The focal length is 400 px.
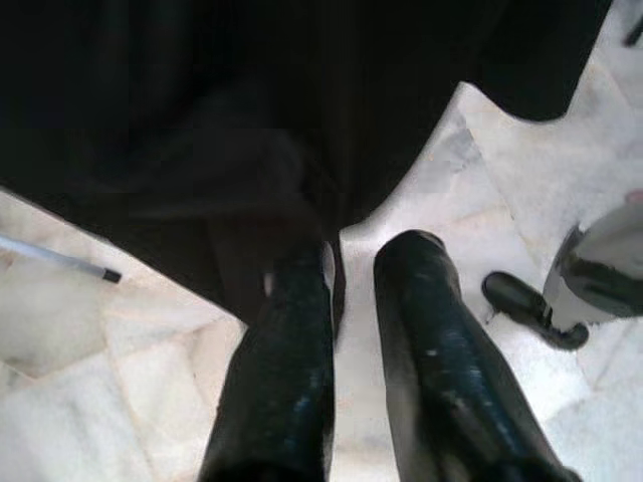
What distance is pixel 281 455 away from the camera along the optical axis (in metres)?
0.078

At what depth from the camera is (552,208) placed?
788 millimetres

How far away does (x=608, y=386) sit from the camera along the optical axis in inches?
27.42

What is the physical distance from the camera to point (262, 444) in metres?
0.080

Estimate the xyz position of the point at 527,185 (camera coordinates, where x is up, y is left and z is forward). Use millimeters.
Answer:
(115, -401, 804)

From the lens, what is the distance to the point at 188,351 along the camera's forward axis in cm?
79.6

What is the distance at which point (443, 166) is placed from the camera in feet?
2.724

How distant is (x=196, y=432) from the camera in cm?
75.7

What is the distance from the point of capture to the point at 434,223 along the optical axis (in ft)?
2.636

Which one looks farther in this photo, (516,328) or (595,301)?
(516,328)

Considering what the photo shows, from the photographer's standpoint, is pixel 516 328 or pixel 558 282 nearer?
pixel 558 282

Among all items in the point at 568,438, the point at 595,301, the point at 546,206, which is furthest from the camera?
the point at 546,206

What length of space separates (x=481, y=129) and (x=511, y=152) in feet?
0.257

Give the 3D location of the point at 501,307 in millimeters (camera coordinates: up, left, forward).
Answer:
(-118, -315, 726)

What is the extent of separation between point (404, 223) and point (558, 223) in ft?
0.967

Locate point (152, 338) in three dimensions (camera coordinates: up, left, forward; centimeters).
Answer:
(-19.6, 35.7, 80.9)

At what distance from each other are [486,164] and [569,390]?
447 millimetres

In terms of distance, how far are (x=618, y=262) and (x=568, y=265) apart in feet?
0.196

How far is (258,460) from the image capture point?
0.081m

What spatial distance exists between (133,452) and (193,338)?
0.237m

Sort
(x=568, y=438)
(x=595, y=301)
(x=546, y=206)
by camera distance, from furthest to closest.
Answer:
(x=546, y=206) > (x=568, y=438) > (x=595, y=301)

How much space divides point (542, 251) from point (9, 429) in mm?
1107
